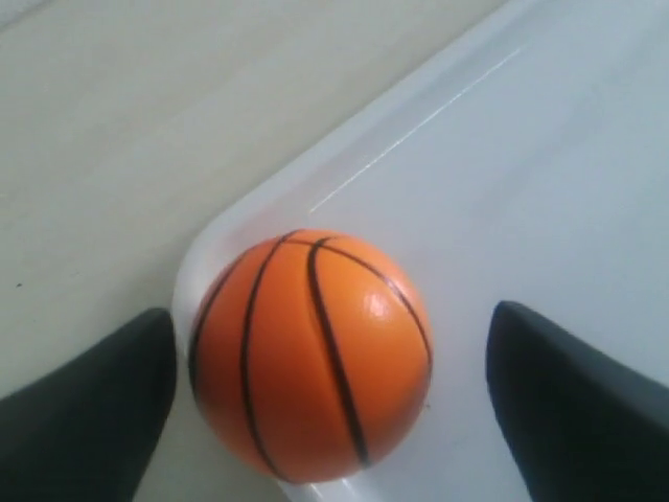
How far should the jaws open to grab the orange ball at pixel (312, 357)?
5.3 centimetres.
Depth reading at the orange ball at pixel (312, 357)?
10.3 centimetres.
